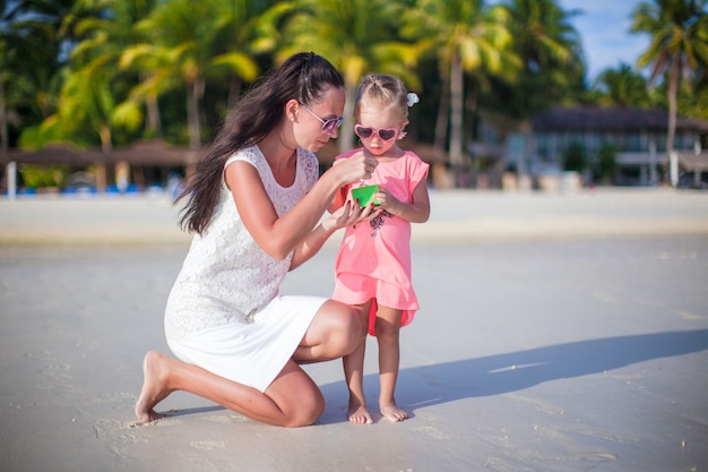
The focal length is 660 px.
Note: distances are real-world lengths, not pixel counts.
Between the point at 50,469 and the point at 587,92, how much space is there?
62711mm

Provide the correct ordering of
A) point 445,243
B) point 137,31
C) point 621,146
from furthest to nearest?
point 621,146 > point 137,31 > point 445,243

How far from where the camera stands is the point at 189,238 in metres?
10.4

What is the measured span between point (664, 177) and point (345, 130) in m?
23.0

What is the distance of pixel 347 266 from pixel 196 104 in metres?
28.2

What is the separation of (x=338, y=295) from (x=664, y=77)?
55185 mm

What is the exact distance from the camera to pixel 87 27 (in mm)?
32562

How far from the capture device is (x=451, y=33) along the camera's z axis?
1200 inches

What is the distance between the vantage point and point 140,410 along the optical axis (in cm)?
256

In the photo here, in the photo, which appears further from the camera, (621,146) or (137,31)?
(621,146)

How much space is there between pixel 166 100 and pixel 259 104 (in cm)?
3285

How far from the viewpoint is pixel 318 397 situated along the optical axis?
2.50 metres

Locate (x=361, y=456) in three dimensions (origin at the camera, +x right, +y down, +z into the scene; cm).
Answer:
(2, 75, 222)

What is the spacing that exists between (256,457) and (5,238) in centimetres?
987

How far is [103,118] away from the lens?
30672mm

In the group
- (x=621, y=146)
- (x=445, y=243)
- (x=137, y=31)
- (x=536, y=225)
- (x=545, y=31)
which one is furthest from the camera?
(x=621, y=146)

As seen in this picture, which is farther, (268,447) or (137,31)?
(137,31)

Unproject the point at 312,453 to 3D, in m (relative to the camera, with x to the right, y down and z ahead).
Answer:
(-0.14, 0.75, 2.26)

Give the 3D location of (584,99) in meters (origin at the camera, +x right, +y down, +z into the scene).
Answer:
(20.37, -12.11, 58.06)

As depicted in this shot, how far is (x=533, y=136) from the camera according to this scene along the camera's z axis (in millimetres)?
44438

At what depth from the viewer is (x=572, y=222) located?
13359 millimetres

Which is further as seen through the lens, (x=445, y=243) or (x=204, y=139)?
(x=204, y=139)

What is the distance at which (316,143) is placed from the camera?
8.41 feet
